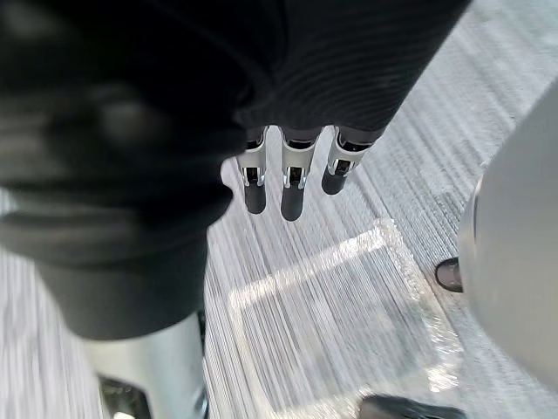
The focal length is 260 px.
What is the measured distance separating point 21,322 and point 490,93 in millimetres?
1558

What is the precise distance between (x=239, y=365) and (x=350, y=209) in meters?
0.42

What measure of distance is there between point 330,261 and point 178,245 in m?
0.52

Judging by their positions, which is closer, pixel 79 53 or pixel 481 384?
pixel 79 53

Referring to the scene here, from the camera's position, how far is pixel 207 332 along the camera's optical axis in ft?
2.09

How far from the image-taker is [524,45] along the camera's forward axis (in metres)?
0.47

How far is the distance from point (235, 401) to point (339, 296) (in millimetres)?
329

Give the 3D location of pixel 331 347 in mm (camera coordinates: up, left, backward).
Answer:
(-250, -118, -517)

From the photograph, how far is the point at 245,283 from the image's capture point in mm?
619

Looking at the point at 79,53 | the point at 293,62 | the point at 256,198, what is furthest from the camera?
the point at 256,198

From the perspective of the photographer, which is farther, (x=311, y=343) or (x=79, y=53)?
(x=311, y=343)

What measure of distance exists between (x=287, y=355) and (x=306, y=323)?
0.261ft

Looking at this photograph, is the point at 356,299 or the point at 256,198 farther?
the point at 356,299

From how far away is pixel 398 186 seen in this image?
1.720 ft

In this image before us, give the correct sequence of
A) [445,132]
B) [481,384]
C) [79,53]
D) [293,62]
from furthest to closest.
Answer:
[445,132]
[481,384]
[293,62]
[79,53]

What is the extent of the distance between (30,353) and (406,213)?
1.27 m

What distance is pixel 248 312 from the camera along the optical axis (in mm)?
604

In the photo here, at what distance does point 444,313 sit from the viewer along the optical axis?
45.6 centimetres

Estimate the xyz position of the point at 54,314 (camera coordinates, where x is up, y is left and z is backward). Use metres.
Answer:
(-0.319, 0.742, -0.887)

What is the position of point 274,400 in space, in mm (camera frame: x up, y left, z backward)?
(-371, -4, -543)

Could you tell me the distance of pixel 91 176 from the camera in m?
0.04

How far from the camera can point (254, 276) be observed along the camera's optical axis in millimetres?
614

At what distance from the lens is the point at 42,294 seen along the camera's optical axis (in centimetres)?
93.9
